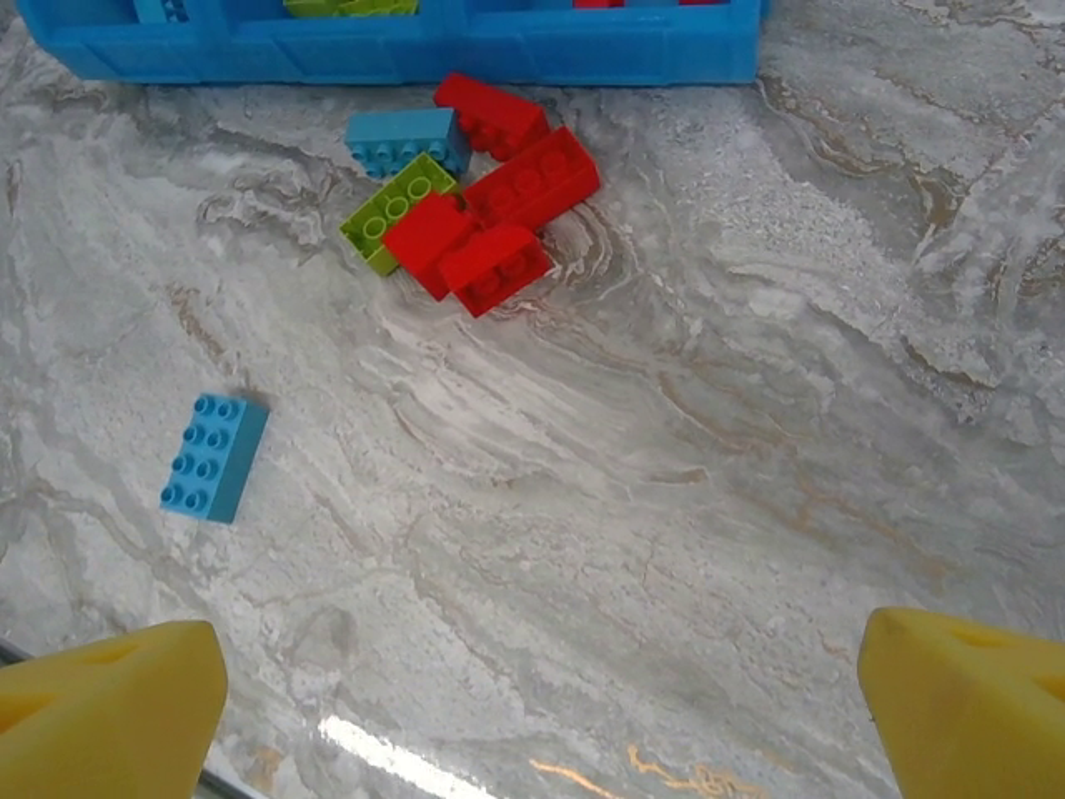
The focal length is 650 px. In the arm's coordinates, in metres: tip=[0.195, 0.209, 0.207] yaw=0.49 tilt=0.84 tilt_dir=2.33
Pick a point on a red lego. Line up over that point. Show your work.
Red lego: at (501, 124)
Spot straight below the gripper: (673, 643)
Error right in the image ≈ -0.061 m
Error up in the image ≈ 0.251 m
Image right, in the arm's axes = (cos(yaw), sin(yaw)) = (cos(0.49), sin(0.49)) = (0.882, 0.471)
Image up, in the arm's axes = (-sin(yaw), cos(yaw)) = (-0.471, 0.882)
Move = error right × image right + error up × image up = -0.061 × (0.882, 0.471) + 0.251 × (-0.471, 0.882) = (-0.172, 0.193) m
New position = tip + move = (0.195, 0.209) + (-0.172, 0.193) = (0.023, 0.402) m
Length of the move = √((-0.172)² + 0.193²) = 0.259 m
Lined up before moving (within 0.02 m)? 0.259 ≥ 0.02, so no
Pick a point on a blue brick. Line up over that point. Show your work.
Blue brick: at (220, 440)
Spot straight below the gripper: (673, 643)
Error right in the image ≈ -0.216 m
Error up in the image ≈ 0.101 m
Image right, in the arm's axes = (cos(yaw), sin(yaw)) = (cos(0.49), sin(0.49)) = (0.882, 0.471)
Image up, in the arm's axes = (-sin(yaw), cos(yaw)) = (-0.471, 0.882)
Move = error right × image right + error up × image up = -0.216 × (0.882, 0.471) + 0.101 × (-0.471, 0.882) = (-0.238, -0.013) m
New position = tip + move = (0.195, 0.209) + (-0.238, -0.013) = (-0.043, 0.196) m
Length of the move = √((-0.238)² + (-0.013)²) = 0.238 m
Lined up before moving (within 0.02 m)? 0.238 ≥ 0.02, so no
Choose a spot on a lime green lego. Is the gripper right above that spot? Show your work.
Lime green lego: at (423, 175)
Spot straight below the gripper: (673, 643)
Error right in the image ≈ -0.112 m
Error up in the image ≈ 0.245 m
Image right, in the arm's axes = (cos(yaw), sin(yaw)) = (cos(0.49), sin(0.49)) = (0.882, 0.471)
Image up, in the arm's axes = (-sin(yaw), cos(yaw)) = (-0.471, 0.882)
Move = error right × image right + error up × image up = -0.112 × (0.882, 0.471) + 0.245 × (-0.471, 0.882) = (-0.214, 0.163) m
New position = tip + move = (0.195, 0.209) + (-0.214, 0.163) = (-0.019, 0.372) m
Length of the move = √((-0.214)² + 0.163²) = 0.269 m
Lined up (within 0.02 m)? 0.269 ≥ 0.02, so no
